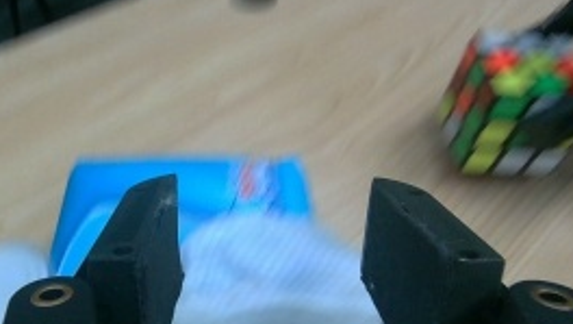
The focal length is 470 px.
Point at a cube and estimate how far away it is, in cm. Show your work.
Pixel: (521, 70)
Opposite edges: (509, 175), (519, 34)
Apparent size = sqrt((519 - 509)**2 + (175 - 34)**2) = 141 px
Actual size ~ 8.0 cm
Distance = focal length * actual size / apparent size = 470 * 8.0 / 141 = 26.7 cm
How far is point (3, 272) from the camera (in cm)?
18.8
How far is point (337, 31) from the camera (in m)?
0.428
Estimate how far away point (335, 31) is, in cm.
42.8
